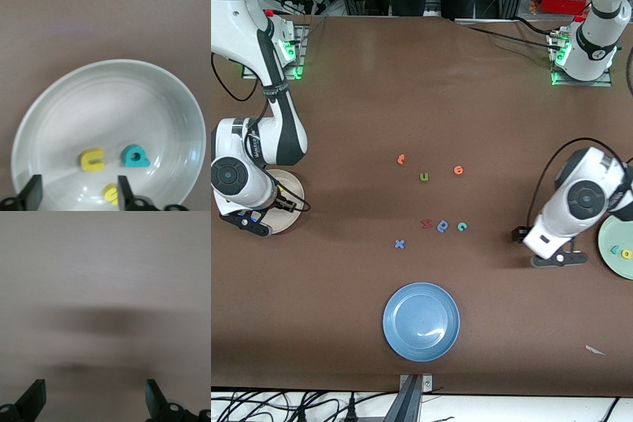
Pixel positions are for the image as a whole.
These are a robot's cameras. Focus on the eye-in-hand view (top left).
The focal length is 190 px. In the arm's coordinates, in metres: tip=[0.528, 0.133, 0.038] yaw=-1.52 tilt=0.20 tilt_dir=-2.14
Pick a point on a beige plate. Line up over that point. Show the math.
Beige plate: at (34, 125)
Spot straight below the gripper: (76, 163)
Offset right in the picture ≈ -0.039 m
Offset up in the picture ≈ 0.049 m
Picture right, in the arm's axes = (cos(yaw), sin(yaw)) = (cos(-1.52), sin(-1.52)) = (0.051, -0.999)
Picture up, in the arm's axes = (-sin(yaw), cos(yaw)) = (0.999, 0.051)
Move = offset right × picture right + offset up × picture up = -0.039 × (0.051, -0.999) + 0.049 × (0.999, 0.051) = (0.047, 0.041) m
Goal = tip + move = (0.528, 0.133) + (0.047, 0.041) = (0.575, 0.174) m
Length of the move = √(0.047² + 0.041²) = 0.062 m
Lined up already (within 0.02 m)? 0.062 ≥ 0.02, so no
